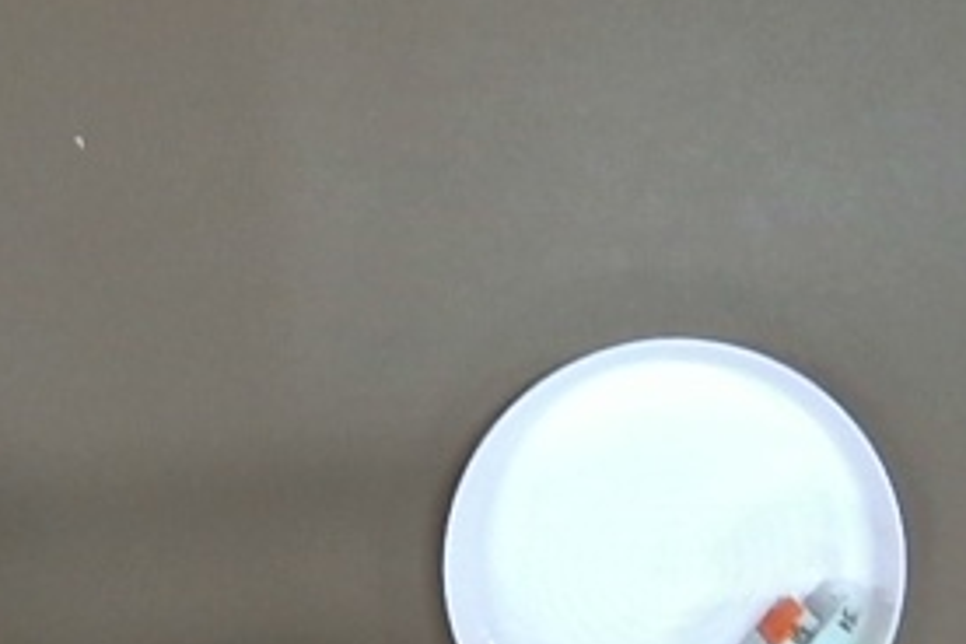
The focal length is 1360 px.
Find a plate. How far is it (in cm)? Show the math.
Position in the image: (666, 488)
Edge pixels: (446, 567), (904, 567)
Size in the image = 904 - 446 = 458 px
True size ≈ 18.4 cm
Depth = focal length × true size / size in the image = 1360 × 18.4 / 458 = 54.6 cm
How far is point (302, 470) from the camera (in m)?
0.56
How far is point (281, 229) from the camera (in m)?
0.56
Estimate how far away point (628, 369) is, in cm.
54.8
